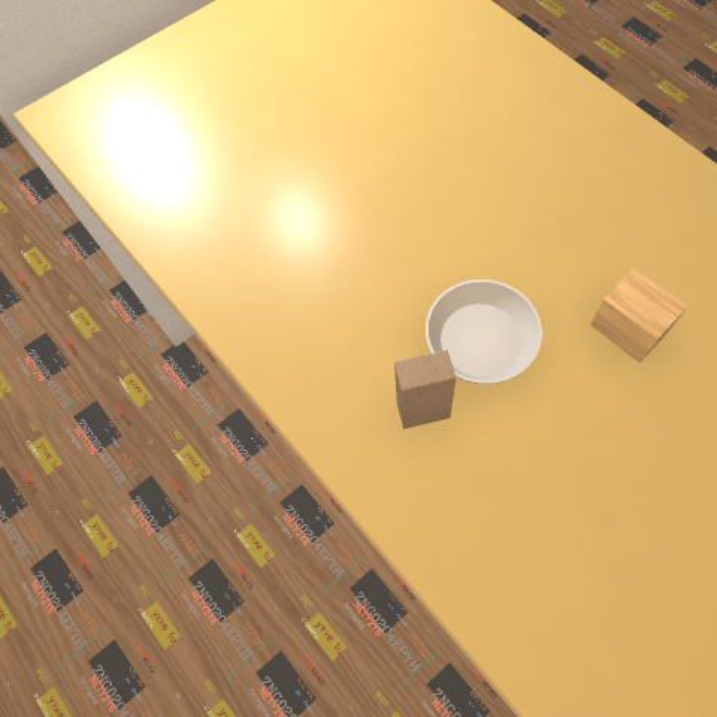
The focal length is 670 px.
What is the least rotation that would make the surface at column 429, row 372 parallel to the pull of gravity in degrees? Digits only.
90
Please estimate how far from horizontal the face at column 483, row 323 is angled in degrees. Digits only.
0
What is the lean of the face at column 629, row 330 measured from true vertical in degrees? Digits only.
0
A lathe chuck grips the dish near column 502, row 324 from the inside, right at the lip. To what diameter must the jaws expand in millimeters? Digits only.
101
